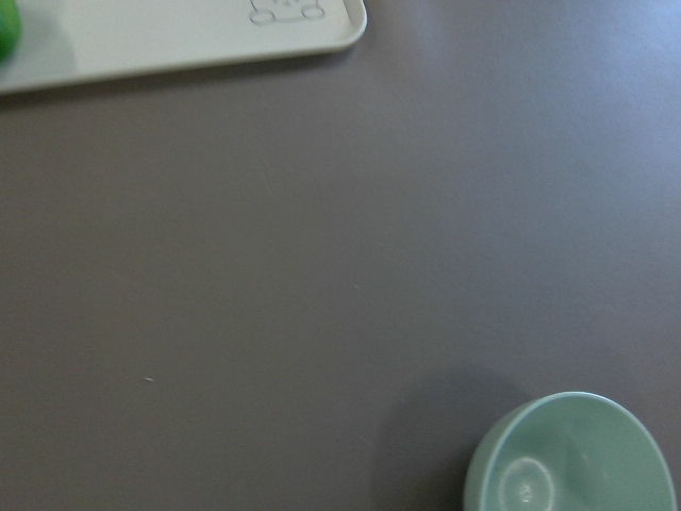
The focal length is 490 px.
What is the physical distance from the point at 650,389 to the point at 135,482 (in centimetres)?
36.7

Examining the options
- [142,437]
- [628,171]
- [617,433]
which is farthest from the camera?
[628,171]

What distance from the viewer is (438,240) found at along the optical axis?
365 millimetres

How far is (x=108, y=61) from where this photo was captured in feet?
1.090

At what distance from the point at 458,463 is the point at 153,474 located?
0.620 ft

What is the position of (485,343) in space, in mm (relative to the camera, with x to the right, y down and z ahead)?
(103, 60, 352)

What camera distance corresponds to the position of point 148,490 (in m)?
0.276

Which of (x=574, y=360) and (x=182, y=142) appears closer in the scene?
(x=182, y=142)

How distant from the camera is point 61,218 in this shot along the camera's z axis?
301 millimetres

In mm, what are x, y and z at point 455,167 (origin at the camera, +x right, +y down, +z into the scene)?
(89, -71, 385)

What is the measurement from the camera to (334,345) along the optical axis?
1.061 ft

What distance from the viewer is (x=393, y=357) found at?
0.332 metres

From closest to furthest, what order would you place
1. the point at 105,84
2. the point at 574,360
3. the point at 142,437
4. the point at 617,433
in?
1. the point at 142,437
2. the point at 617,433
3. the point at 105,84
4. the point at 574,360

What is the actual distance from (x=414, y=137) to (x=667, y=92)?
0.276 meters

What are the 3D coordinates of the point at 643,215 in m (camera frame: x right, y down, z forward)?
(0.257, -0.037, 0.421)

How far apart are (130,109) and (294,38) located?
13.3 centimetres

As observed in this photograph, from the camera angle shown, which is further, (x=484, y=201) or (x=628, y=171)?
(x=628, y=171)

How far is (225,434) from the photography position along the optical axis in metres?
0.293

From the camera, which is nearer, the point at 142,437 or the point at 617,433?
the point at 142,437

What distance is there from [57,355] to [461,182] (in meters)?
0.296

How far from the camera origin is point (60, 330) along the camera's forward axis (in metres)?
0.285

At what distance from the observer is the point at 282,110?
0.359 metres

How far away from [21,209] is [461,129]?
0.313 metres
